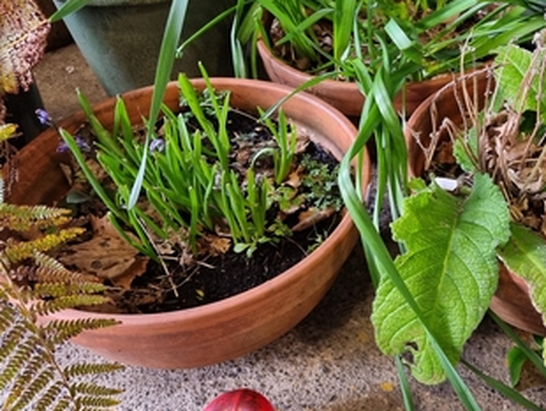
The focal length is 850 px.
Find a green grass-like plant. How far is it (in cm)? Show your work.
Position in the image: (191, 173)
Edge pixels: (74, 156), (335, 194)
Size in the image = sqrt((335 - 74)^2 + (194 - 156)^2) = 264 px
True size: about 24.8 cm
Distance from the camera = focal length * true size / size in the image = 850 * 24.8 / 264 = 79.8 cm
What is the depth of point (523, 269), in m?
0.687
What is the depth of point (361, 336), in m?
0.850
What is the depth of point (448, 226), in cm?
69.8
